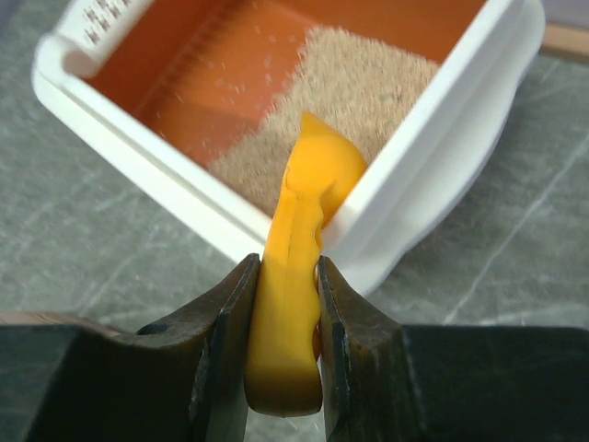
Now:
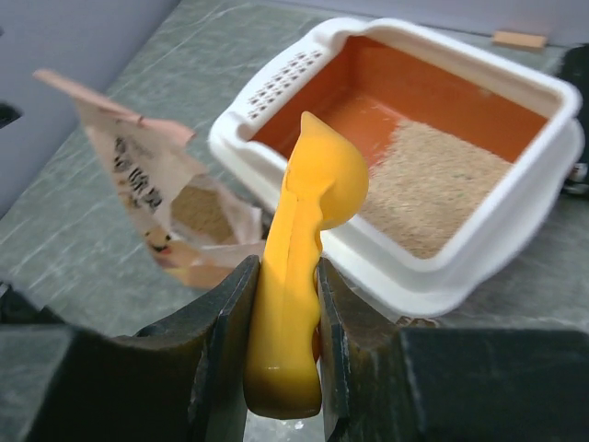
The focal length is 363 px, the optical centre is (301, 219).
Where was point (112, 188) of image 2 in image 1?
out of view
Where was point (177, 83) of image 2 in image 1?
hidden
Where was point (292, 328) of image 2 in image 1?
moved
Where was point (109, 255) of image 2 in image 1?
out of view
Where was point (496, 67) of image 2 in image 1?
out of view
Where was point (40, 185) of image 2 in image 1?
out of view
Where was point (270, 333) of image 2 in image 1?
moved
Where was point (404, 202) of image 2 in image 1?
hidden
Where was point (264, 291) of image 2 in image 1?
moved
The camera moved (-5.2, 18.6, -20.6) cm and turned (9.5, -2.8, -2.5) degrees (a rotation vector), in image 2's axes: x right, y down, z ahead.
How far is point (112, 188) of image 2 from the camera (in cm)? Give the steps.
Match in image 1: out of view, so can't triangulate
Depth by eye ≈ 64.7 cm
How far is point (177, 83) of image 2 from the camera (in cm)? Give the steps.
Match in image 1: hidden, so can't triangulate
Depth by eye ≈ 71.8 cm
